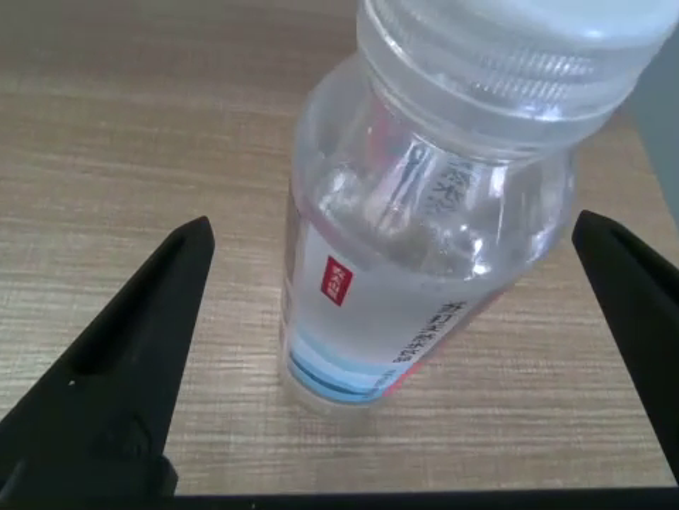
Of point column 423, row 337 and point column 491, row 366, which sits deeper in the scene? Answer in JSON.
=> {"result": "point column 491, row 366"}
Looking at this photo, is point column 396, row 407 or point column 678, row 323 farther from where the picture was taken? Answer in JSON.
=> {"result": "point column 396, row 407"}
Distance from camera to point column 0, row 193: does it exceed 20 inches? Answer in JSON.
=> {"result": false}
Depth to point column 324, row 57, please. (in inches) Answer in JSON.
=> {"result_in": 13.0}
